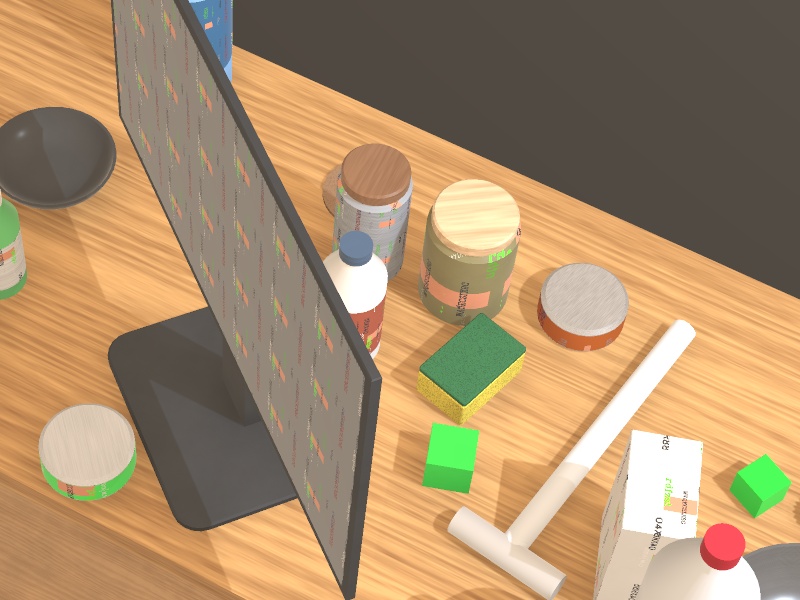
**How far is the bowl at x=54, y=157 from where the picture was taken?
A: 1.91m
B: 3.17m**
A: 1.91m

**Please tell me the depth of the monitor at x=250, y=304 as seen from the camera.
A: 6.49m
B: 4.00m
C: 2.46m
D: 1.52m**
D: 1.52m

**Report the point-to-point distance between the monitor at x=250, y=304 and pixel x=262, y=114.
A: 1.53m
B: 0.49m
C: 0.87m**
B: 0.49m

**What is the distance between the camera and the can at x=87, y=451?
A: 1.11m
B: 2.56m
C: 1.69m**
C: 1.69m

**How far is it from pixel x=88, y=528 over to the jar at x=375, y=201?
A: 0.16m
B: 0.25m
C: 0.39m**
C: 0.39m

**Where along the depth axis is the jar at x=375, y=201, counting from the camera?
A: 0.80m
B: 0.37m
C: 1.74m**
C: 1.74m

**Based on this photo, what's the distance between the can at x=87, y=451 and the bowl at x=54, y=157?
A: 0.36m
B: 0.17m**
A: 0.36m

